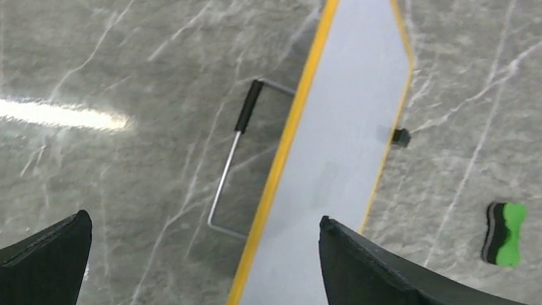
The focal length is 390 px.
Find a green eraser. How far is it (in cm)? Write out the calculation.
Position in the image: (505, 216)
Edges: (501, 265), (507, 203)
Apparent size = sqrt((507 - 501)**2 + (265 - 203)**2) = 62 px
True size ~ 7.2 cm
Distance = focal length * true size / apparent size = 390 * 7.2 / 62 = 45.3 cm
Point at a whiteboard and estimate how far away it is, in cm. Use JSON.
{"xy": [356, 79], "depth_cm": 28.3}
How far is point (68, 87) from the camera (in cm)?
33.9
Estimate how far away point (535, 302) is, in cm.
48.5
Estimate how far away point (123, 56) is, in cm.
35.0
